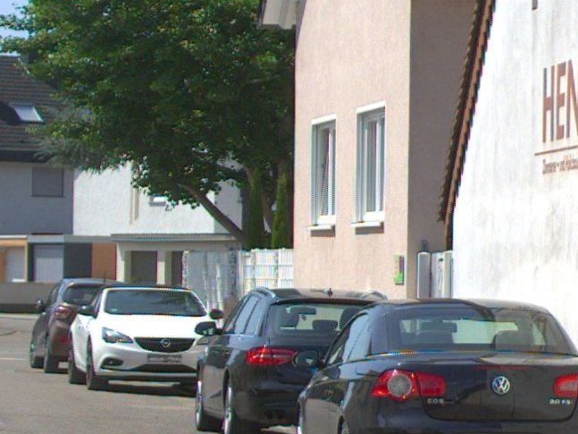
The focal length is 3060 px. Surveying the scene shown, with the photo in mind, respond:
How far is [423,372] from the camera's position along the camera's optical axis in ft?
62.4

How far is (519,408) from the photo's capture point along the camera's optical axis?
61.8 ft

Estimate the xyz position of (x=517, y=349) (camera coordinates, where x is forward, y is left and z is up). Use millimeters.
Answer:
(19172, -1432, -821)

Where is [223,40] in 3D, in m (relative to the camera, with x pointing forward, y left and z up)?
(49.06, 1.03, 2.78)

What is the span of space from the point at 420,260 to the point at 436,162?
138cm

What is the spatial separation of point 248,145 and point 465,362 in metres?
35.3

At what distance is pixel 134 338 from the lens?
40.8 meters

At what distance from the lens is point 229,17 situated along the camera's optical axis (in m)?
50.0

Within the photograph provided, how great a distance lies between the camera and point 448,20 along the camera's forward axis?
34.1 meters

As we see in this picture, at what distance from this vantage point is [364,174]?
126 ft

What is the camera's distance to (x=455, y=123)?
34106 mm

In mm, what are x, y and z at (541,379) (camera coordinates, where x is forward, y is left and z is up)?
(18979, -1568, -1002)

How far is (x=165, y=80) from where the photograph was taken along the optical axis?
166 feet

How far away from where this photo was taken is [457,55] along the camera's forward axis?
34.1 metres
